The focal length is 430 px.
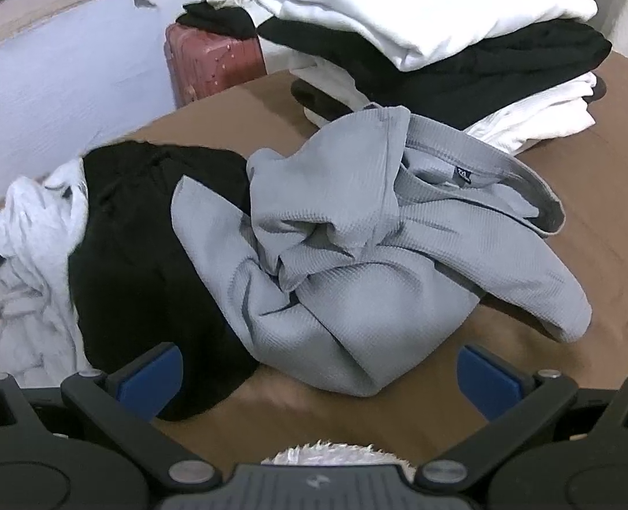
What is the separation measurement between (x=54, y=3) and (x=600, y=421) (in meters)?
0.997

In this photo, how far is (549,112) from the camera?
0.398 m

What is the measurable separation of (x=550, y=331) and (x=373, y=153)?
8.13 inches

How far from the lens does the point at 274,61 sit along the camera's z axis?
733 mm

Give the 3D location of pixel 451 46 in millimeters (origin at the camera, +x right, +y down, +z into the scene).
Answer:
(113, -172, 313)

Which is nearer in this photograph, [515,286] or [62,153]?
[515,286]

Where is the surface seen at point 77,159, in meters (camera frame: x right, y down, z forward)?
(-0.341, -0.137, 0.543)

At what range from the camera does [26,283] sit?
0.396 meters

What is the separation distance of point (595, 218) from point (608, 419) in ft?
1.398

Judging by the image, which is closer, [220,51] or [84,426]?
[84,426]

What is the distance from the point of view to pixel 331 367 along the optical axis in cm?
32.0

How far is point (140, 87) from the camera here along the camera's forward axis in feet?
2.896

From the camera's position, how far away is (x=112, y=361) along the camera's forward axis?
1.087ft

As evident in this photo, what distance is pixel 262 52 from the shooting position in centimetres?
71.0

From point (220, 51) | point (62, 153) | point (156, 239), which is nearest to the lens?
point (156, 239)

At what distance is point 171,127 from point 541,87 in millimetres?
500

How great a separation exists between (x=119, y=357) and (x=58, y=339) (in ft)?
0.258

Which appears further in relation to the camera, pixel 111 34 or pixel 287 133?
pixel 111 34

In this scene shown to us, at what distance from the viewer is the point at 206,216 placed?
1.250 ft

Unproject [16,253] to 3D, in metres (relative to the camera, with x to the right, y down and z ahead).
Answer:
(-0.349, -0.001, 0.417)

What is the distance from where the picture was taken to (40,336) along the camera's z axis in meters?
0.350

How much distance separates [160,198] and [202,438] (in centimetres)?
23.4

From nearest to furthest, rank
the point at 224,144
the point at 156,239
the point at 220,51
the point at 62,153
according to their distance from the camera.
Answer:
the point at 156,239, the point at 224,144, the point at 220,51, the point at 62,153
